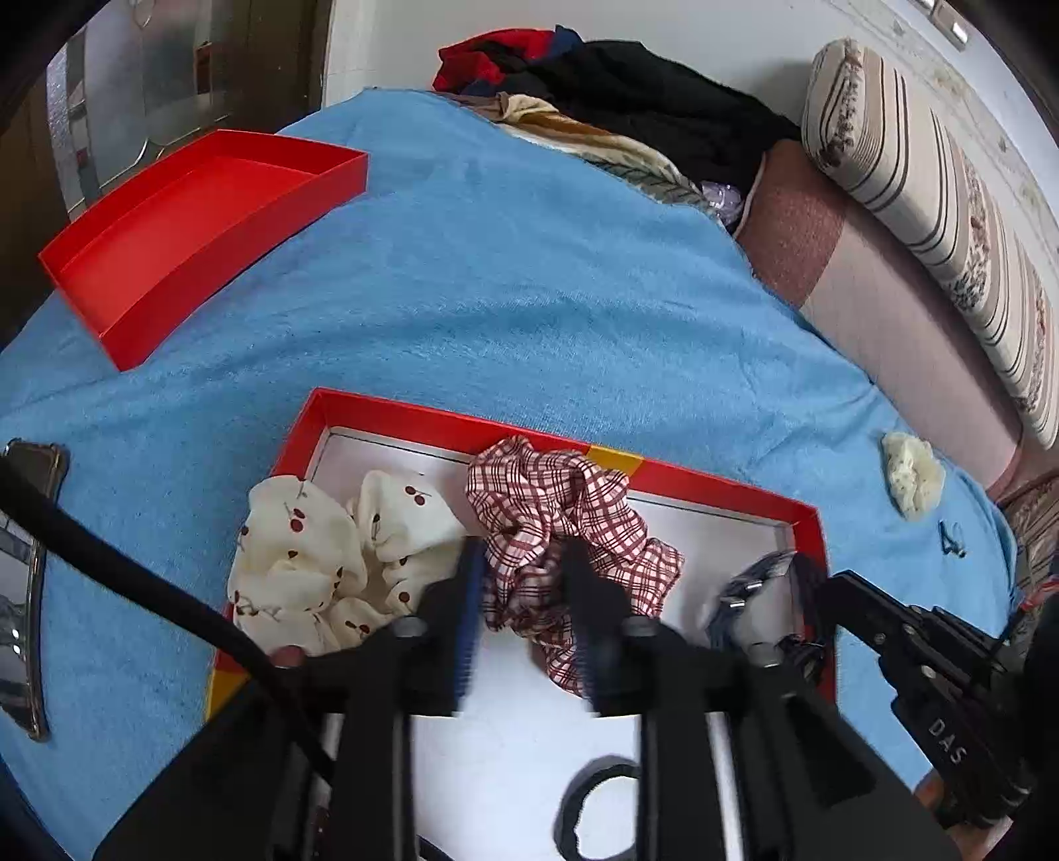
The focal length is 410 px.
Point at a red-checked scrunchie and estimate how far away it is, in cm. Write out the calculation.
Location: (568, 511)
Endpoints: (485, 620), (627, 477)
Size in the image = √((627 − 485)² + (620 − 477)²) = 202 px
Real size ≈ 6.6 cm
Depth = focal length × real size ÷ size in the image = 410 × 6.6 ÷ 202 = 13.4 cm
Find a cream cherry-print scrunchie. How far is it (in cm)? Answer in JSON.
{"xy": [318, 549], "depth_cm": 10.0}
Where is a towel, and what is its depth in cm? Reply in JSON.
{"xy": [496, 277], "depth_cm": 23.4}
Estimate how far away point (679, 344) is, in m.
0.256
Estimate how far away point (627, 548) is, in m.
0.132
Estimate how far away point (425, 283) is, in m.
0.220
